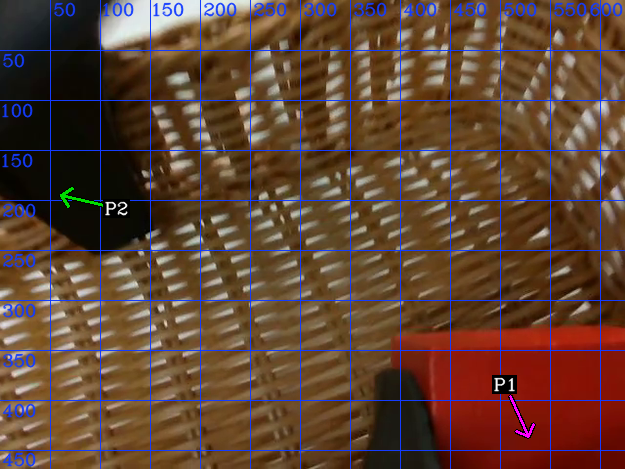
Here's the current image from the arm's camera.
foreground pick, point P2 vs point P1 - Point P1
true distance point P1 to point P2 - 13 cm
